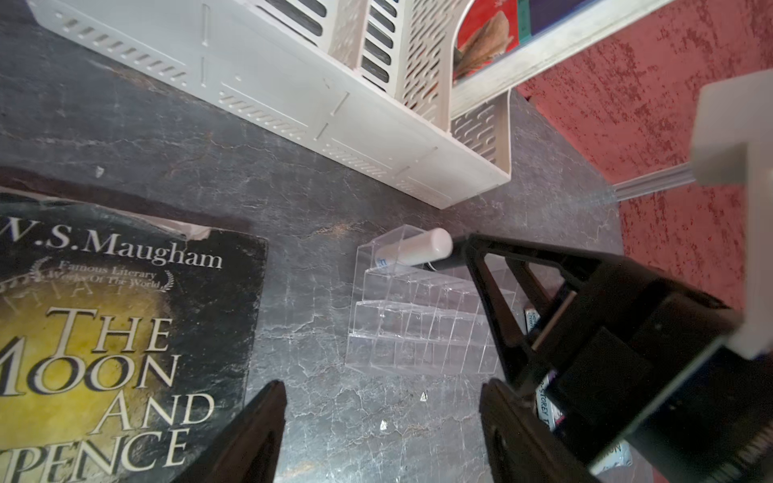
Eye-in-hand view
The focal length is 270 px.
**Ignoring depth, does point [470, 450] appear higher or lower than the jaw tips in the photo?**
Lower.

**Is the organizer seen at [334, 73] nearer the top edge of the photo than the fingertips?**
Yes.

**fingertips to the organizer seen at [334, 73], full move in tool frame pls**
Left: 2.9 cm, up: 9.8 cm, forward: 12.5 cm.

